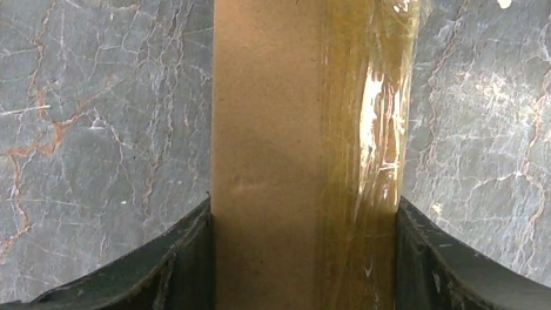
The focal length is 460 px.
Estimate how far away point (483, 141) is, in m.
0.211
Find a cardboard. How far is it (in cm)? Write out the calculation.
Position in the image: (313, 60)
Opposite edges: (211, 202), (396, 207)
Size in the image = sqrt((396 - 211)**2 + (207 - 202)**2) = 185 px
True size ~ 5.0 cm
Distance from the camera = focal length * true size / size in the image = 460 * 5.0 / 185 = 12.4 cm
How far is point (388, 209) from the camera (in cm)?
12.5
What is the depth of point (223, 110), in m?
0.121
